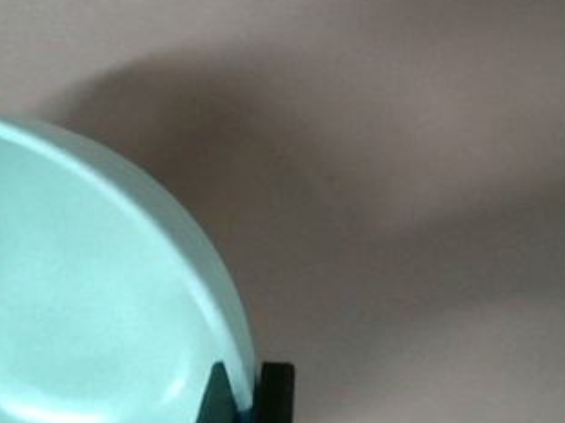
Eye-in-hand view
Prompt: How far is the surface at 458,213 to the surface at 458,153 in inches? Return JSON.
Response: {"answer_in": 0.8}

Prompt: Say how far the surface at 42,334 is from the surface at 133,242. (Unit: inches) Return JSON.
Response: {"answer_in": 1.6}

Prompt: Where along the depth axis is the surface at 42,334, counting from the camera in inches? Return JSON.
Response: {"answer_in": 7.8}

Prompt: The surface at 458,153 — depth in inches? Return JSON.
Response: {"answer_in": 8.0}

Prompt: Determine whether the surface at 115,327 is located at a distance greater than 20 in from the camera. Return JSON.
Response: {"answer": false}

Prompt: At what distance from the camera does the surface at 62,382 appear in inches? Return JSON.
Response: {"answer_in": 7.9}

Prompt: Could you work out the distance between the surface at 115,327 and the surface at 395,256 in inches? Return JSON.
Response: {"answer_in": 3.4}

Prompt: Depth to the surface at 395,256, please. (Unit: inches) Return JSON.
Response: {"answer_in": 8.7}

